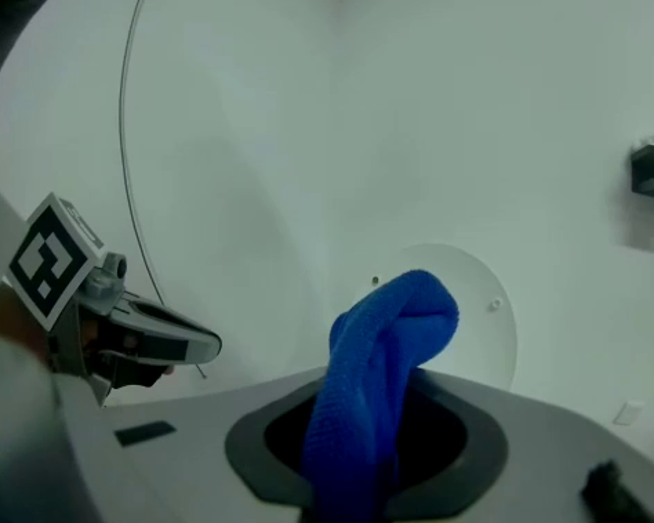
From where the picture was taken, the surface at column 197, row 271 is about 0.608 metres away.
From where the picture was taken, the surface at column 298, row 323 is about 0.904 metres away.
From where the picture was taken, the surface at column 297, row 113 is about 0.757 metres away.
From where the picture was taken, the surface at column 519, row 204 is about 0.400 metres away.
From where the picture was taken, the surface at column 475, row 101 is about 0.426 metres away.
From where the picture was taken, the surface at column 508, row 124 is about 0.377 metres away.
